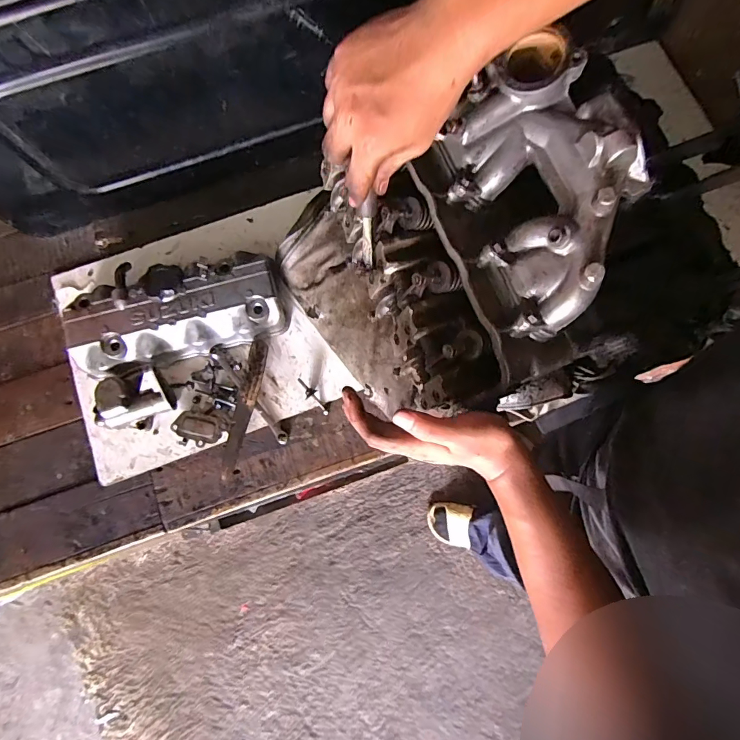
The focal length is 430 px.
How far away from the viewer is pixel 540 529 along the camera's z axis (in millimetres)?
349

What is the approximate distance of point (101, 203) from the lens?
0.70 meters

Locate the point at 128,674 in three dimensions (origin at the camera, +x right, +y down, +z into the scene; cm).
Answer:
(-65.9, 83.1, 117.6)

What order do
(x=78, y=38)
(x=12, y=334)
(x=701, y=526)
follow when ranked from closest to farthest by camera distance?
(x=701, y=526) < (x=78, y=38) < (x=12, y=334)

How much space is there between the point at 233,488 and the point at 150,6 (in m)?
0.60

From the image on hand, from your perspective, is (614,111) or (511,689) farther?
(511,689)

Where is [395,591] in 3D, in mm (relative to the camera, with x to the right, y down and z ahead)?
(72, 630, 1225)

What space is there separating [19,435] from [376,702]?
109.5cm

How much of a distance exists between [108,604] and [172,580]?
0.18 metres

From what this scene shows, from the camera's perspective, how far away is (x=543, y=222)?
1.247 feet

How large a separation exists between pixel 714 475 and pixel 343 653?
1.21 m

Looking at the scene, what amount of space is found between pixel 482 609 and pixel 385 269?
3.759 feet

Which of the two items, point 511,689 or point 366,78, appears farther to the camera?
point 511,689

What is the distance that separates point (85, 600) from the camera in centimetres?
120.1

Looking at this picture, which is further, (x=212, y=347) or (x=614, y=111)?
(x=212, y=347)

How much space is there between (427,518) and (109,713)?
100.6 centimetres

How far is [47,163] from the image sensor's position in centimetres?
59.8

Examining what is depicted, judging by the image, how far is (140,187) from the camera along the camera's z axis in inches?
27.27

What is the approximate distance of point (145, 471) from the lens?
25.53 inches

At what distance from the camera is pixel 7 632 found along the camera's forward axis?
1277 mm

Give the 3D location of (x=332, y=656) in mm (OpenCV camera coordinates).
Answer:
(-103, 785, 1183)

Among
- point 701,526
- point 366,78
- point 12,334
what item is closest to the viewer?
point 701,526

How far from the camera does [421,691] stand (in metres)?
1.16
